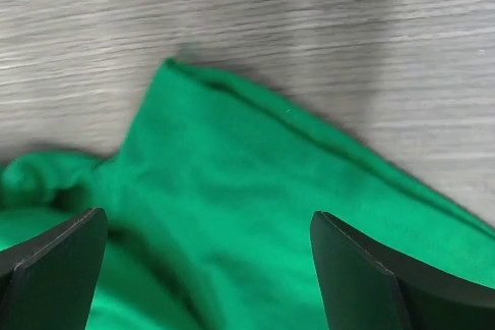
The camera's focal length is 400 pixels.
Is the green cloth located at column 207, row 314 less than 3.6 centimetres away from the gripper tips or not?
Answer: no
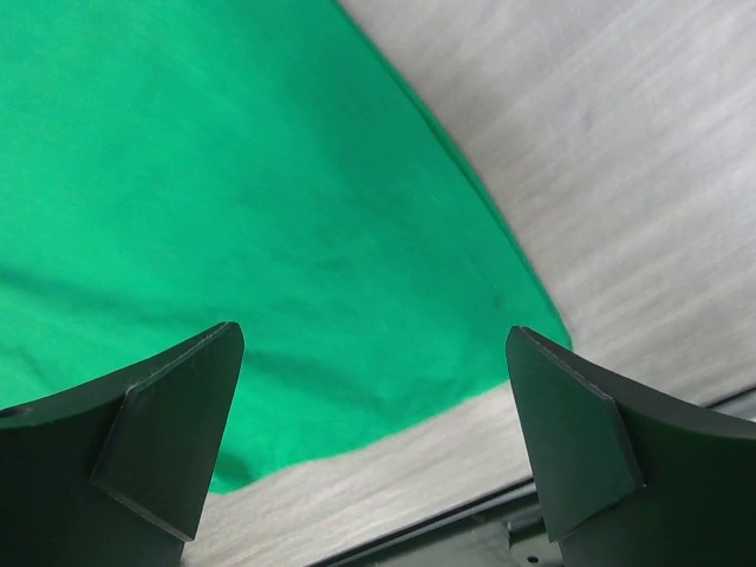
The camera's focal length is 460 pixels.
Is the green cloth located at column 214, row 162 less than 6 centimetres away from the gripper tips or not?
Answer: no
